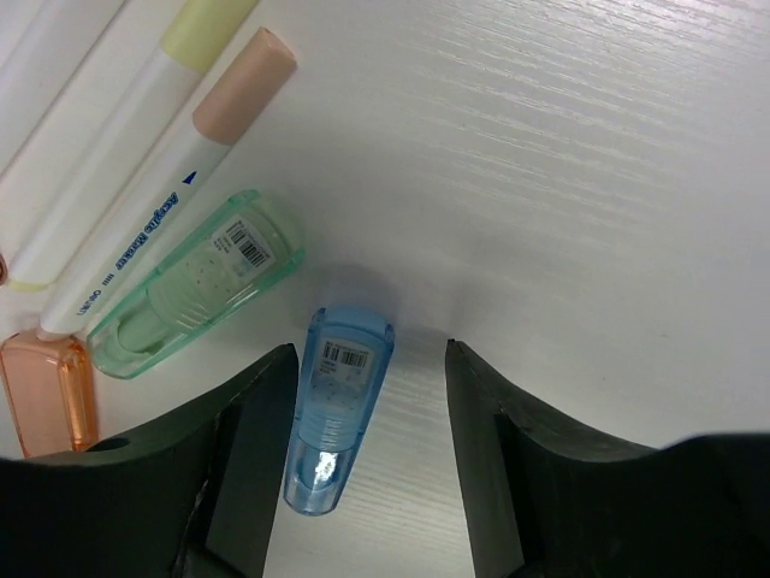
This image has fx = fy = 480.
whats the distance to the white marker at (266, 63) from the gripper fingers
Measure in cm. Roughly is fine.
Looks like 9 cm.
